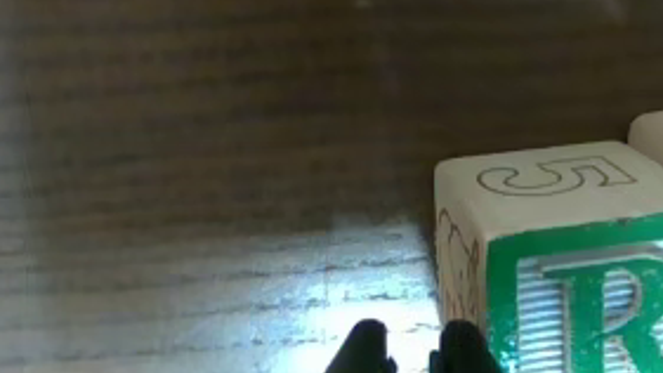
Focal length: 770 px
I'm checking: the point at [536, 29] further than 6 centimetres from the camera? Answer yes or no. Yes.
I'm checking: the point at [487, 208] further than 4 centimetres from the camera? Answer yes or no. Yes.
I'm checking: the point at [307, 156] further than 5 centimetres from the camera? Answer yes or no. Yes.
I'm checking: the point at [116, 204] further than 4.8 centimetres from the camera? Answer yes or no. Yes.
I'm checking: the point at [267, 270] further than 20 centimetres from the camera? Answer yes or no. No.
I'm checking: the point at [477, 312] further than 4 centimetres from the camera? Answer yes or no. Yes.
